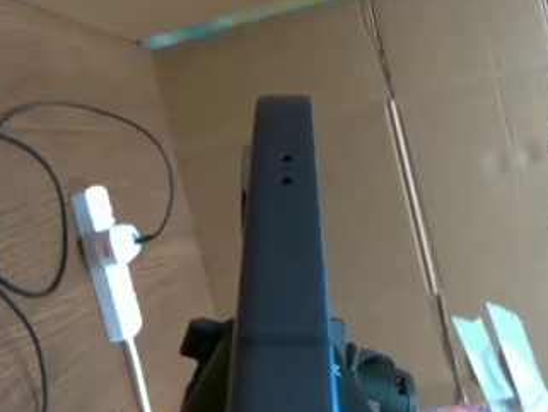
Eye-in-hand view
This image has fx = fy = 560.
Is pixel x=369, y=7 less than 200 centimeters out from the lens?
yes

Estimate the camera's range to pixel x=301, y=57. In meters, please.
1.049 meters

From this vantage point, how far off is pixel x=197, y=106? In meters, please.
1.099 meters

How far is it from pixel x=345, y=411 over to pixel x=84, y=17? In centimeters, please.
87.4 centimeters

